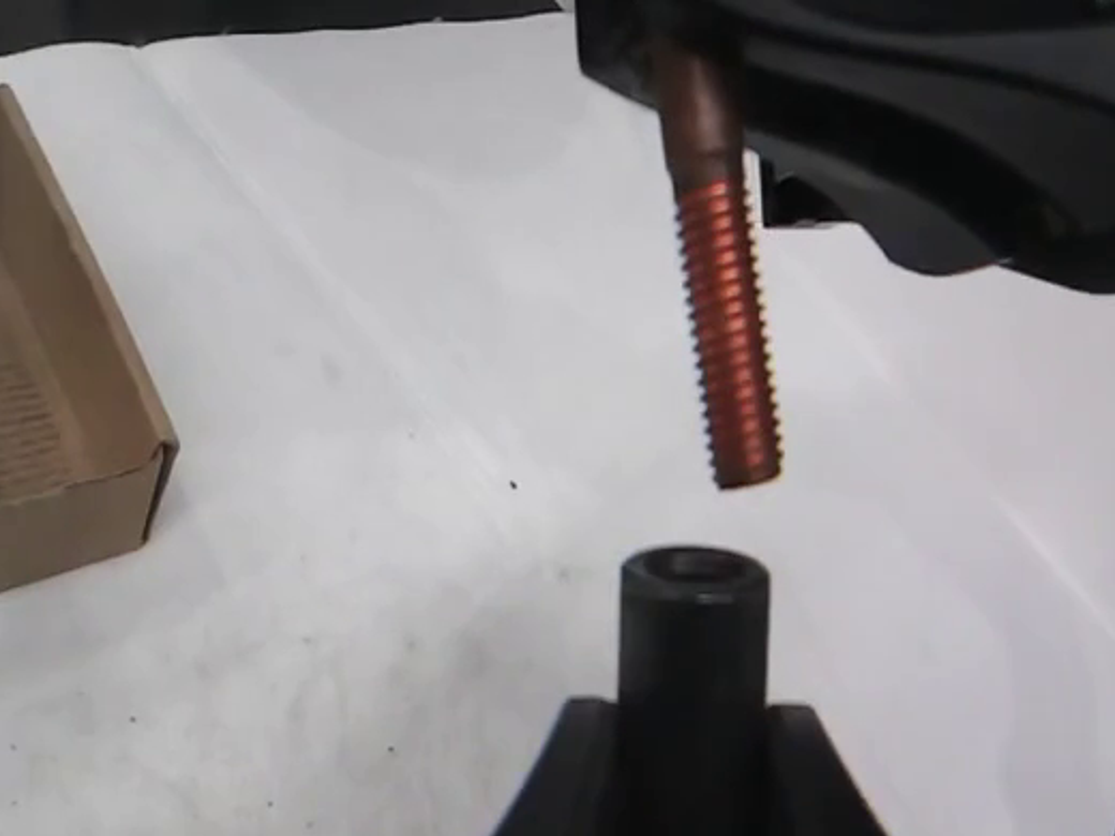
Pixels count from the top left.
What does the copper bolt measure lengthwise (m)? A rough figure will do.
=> 0.04 m end to end.
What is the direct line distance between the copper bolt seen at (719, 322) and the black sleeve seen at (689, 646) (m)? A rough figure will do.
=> It comes to 0.03 m.
